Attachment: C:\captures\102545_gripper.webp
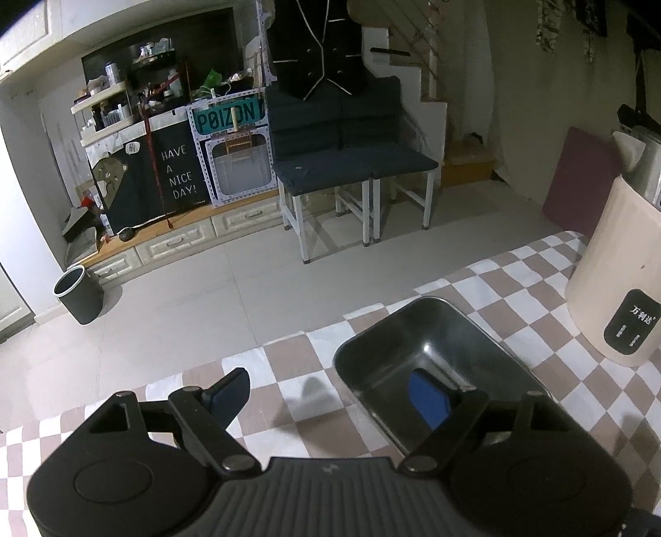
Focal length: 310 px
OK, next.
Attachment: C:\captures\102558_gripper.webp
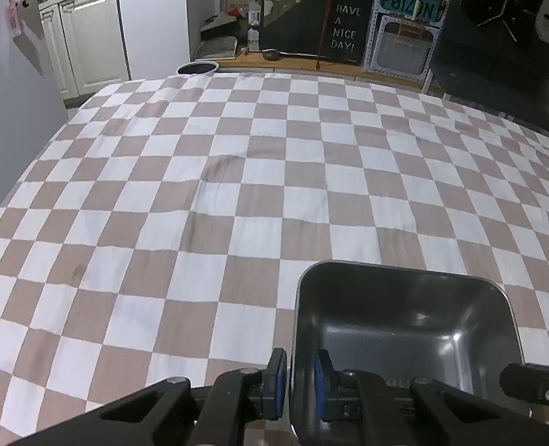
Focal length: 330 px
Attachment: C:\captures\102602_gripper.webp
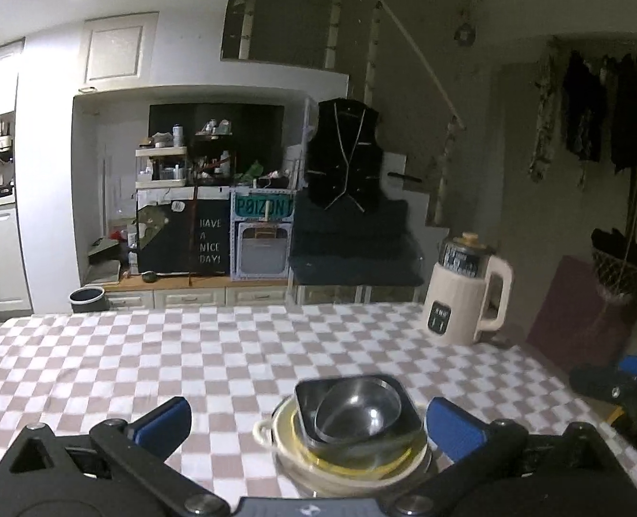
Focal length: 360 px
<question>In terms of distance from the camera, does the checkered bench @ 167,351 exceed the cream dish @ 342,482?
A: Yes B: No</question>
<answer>A</answer>
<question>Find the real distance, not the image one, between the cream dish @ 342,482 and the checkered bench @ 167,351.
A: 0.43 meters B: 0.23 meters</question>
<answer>A</answer>
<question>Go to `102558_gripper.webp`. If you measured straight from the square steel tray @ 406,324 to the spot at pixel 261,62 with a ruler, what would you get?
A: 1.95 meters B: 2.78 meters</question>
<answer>A</answer>
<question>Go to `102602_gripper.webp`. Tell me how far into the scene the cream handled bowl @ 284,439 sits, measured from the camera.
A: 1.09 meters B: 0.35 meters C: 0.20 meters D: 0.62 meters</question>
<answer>B</answer>
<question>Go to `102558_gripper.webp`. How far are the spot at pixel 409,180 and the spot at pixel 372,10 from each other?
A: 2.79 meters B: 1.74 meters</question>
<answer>B</answer>
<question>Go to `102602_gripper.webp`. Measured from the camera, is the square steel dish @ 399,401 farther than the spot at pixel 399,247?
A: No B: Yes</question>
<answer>A</answer>
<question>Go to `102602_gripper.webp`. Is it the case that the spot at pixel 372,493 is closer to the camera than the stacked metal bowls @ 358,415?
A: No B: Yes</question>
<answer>B</answer>
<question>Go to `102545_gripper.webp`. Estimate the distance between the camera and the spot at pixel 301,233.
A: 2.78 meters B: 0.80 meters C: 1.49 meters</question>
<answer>C</answer>
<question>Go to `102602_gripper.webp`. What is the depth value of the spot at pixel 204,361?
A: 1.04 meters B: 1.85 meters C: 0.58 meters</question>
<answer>C</answer>
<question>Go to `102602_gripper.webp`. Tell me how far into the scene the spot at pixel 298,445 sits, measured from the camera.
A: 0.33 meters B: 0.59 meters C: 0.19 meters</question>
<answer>A</answer>
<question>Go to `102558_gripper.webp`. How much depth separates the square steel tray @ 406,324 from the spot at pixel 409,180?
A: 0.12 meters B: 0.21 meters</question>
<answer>A</answer>
